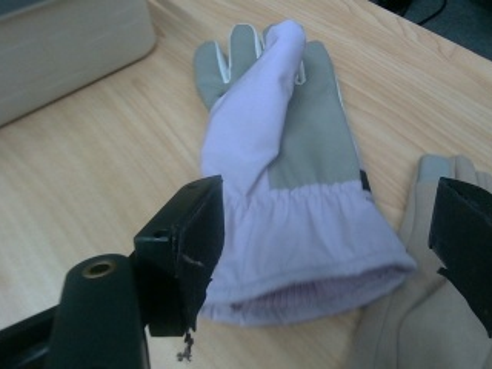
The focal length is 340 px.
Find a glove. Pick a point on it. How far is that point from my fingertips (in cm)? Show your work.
Where the fingertips would meet: pixel (321, 203), depth: about 11.2 cm
Glove: pixel (314, 257), depth: about 15.7 cm
Ahead = object depth - fingertip depth = 15.7 - 11.2 = 4.5 cm
Right of the fingertips: about 0.0 cm
Down from the fingertips: about 2.8 cm
Distance = sqrt(ahead^2 + right^2 + down^2) = sqrt(4.5^2 + 0.0^2 + 2.8^2) = 5.3 cm
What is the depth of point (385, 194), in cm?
22.6
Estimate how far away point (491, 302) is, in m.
0.072
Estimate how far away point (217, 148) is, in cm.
20.9
